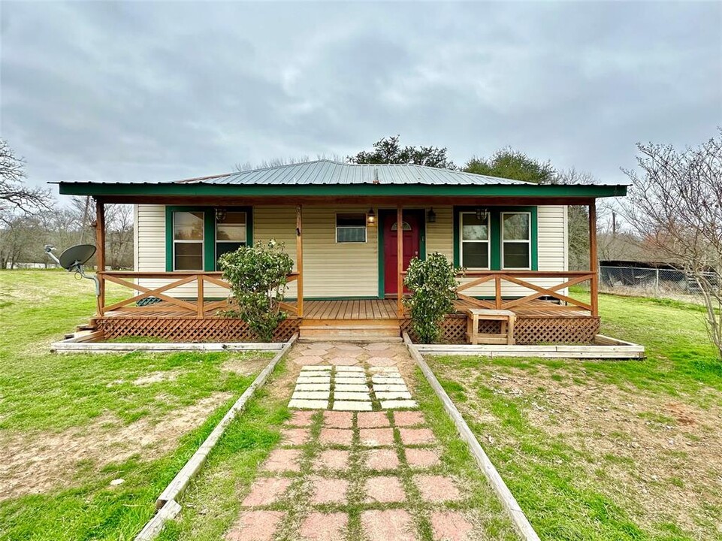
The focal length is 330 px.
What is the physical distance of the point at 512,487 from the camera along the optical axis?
2.02 meters

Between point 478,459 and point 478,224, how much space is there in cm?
635

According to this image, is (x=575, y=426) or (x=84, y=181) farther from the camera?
(x=84, y=181)

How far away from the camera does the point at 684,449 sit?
8.80 ft

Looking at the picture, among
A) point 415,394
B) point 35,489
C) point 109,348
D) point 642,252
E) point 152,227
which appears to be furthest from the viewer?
point 642,252

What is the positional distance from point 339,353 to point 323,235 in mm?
3475

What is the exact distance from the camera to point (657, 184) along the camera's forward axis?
19.2 ft

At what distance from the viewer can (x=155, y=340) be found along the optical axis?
18.6 ft

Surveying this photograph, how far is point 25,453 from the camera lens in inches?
97.6

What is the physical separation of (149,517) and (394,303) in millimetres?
5916

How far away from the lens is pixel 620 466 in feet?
7.82

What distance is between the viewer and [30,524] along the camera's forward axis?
175cm

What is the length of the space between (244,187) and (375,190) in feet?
7.12

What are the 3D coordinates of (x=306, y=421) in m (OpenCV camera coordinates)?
(-0.48, 1.33, 2.91)

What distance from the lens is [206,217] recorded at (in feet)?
24.5

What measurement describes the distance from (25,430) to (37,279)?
15724mm

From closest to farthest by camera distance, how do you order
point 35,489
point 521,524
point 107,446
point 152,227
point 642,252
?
point 521,524, point 35,489, point 107,446, point 152,227, point 642,252

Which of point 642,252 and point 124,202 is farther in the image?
point 642,252

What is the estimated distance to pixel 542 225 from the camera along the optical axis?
7.77 metres

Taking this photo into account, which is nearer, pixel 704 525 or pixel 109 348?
pixel 704 525

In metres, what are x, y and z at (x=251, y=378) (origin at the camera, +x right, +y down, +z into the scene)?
(-1.33, 1.30, 3.99)

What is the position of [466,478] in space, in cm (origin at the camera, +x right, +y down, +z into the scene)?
(67, 132, 210)

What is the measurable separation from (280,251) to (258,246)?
87 cm
